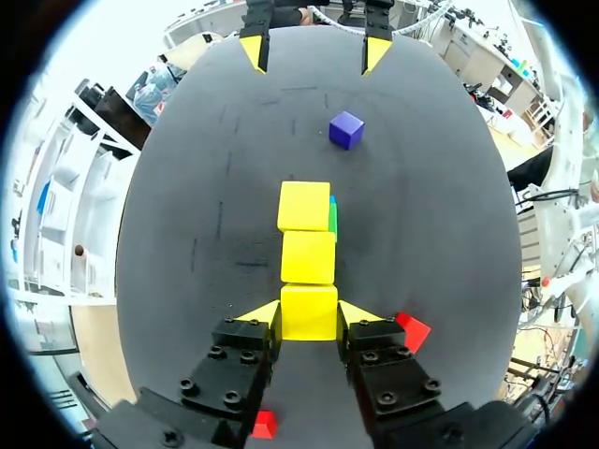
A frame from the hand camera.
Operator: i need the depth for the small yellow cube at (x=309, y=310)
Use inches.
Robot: Roughly 4.2 in
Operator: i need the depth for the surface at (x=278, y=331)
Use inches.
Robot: Roughly 3.9 in
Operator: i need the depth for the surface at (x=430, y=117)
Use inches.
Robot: Roughly 9.3 in
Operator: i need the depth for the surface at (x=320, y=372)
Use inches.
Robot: Roughly 6.7 in
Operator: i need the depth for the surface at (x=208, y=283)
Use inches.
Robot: Roughly 7.8 in
